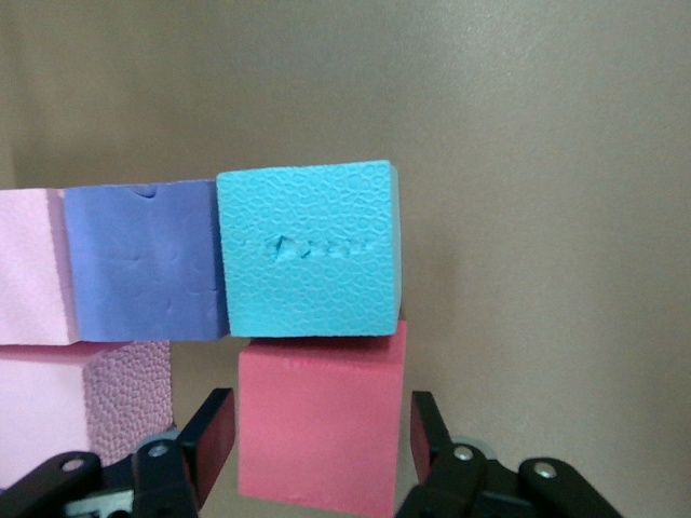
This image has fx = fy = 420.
what depth is the red block at (x=321, y=426) at
Options: 7.9 centimeters | 4.3 centimeters | 14.3 centimeters | 26.0 centimeters

14.3 centimeters

What's the range from the camera to the surface at (x=260, y=406)?
Options: 62.1 centimeters | 30.1 centimeters | 128.4 centimeters | 14.5 centimeters

14.5 centimeters

Identify the one closer to the camera: the surface at (x=317, y=66) or the surface at (x=395, y=448).
Options: the surface at (x=317, y=66) | the surface at (x=395, y=448)

the surface at (x=395, y=448)

Can you see whether the surface at (x=193, y=463) or the surface at (x=147, y=93) is farther from the camera?
Options: the surface at (x=193, y=463) | the surface at (x=147, y=93)

the surface at (x=147, y=93)

dist the surface at (x=260, y=406) to the surface at (x=395, y=448)?
Options: 4.8 centimeters | 0.5 centimeters | 1.1 centimeters | 2.3 centimeters

4.8 centimeters

